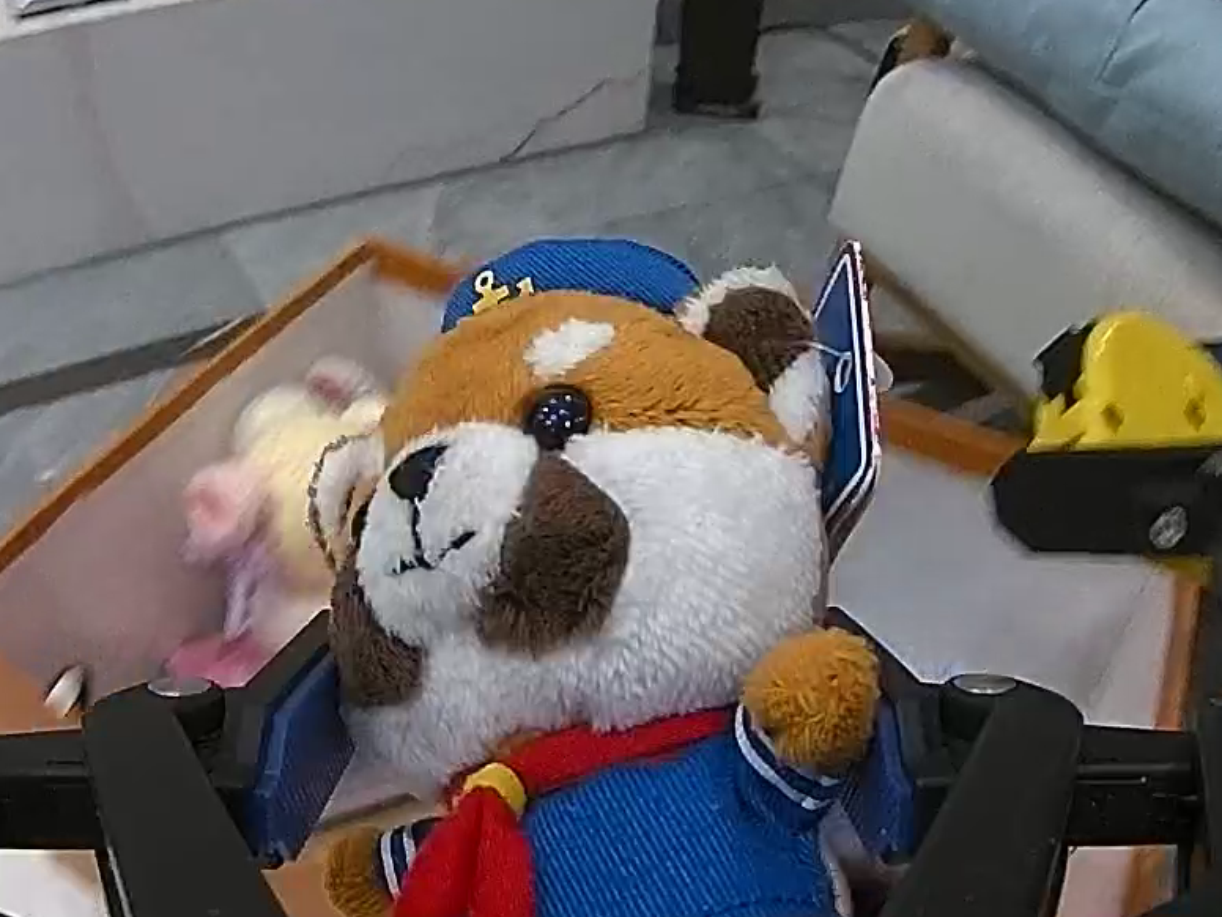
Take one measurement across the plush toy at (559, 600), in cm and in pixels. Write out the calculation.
Physical size ~ 5.3 cm
Endpoints: (333, 607), (822, 593)
Size in the image = sqrt((822 - 333)**2 + (607 - 593)**2) = 489 px
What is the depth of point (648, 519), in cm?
11.8
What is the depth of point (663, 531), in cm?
11.8
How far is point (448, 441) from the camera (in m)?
0.13
